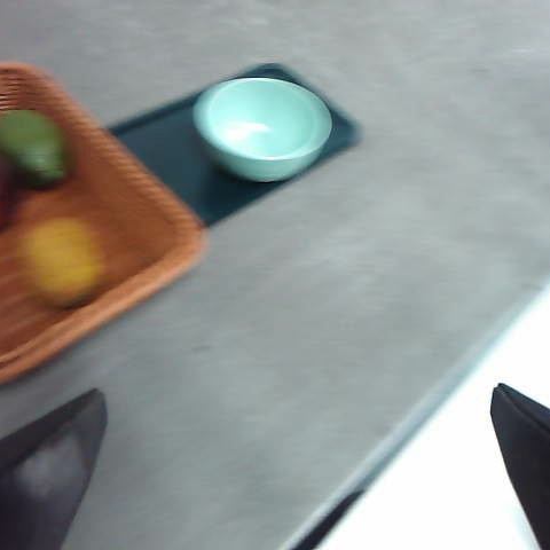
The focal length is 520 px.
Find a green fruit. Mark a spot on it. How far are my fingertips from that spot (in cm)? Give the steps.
Where the fingertips would meet: pixel (305, 400), depth ≈ 12.3 cm
Green fruit: pixel (25, 134), depth ≈ 44.0 cm
Forward = object depth - fingertip depth = 44.0 - 12.3 = 31.7 cm
Right of the fingertips ≈ -23.2 cm
Down from the fingertips ≈ -14.8 cm
Total distance = √(forward² + right² + down²) = √(31.7² + (-23.2)² + (-14.8)²) = 42.0 cm
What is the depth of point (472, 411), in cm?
42.2
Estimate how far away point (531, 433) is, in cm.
10.2
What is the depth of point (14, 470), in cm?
8.9
